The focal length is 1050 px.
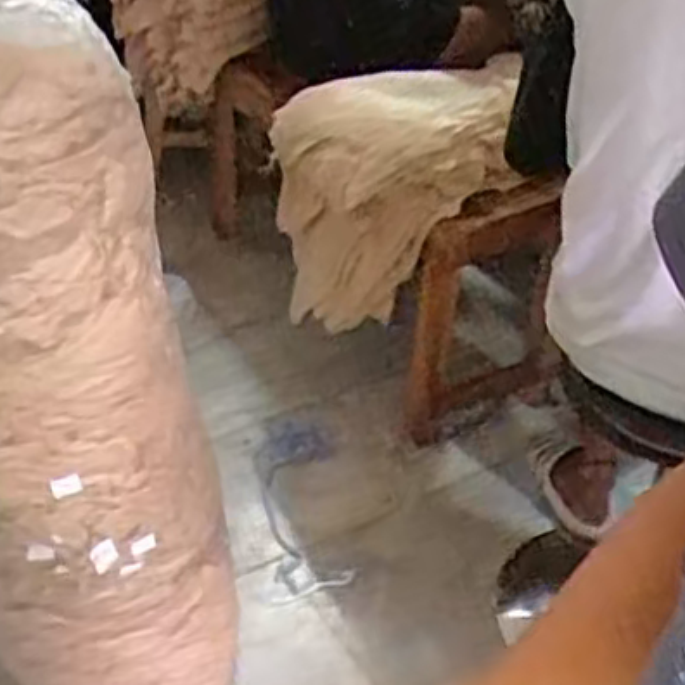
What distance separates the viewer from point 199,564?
54.59 inches

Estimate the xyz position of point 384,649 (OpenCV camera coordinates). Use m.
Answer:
(0.061, 0.451, 1.595)

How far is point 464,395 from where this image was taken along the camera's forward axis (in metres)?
1.931

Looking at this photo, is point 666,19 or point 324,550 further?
point 324,550

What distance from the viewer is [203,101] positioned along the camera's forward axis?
2148 mm

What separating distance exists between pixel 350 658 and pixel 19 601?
0.507m

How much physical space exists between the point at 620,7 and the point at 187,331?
110.6cm

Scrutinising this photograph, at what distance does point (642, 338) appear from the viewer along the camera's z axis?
1174 millimetres

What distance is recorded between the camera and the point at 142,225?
1149 millimetres

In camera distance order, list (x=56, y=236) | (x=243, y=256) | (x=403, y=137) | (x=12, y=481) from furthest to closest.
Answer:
(x=243, y=256)
(x=403, y=137)
(x=12, y=481)
(x=56, y=236)

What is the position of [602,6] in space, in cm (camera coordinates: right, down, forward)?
(28.5, -36.9, 116.1)

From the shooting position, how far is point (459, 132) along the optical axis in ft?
5.393

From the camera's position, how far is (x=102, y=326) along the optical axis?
1.120 metres

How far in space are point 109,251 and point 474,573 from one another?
2.894 feet

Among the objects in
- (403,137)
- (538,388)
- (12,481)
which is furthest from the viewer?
(538,388)

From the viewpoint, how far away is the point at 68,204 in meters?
1.036

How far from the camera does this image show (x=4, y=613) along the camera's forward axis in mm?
1346

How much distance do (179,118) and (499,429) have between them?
0.897 m

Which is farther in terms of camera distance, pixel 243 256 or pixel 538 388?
pixel 243 256

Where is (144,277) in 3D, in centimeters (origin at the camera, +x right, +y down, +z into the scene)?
(-22.2, -7.3, 117.0)

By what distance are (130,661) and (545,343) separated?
3.120ft

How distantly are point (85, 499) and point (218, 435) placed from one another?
0.684 m

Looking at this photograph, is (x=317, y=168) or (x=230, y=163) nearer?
(x=317, y=168)
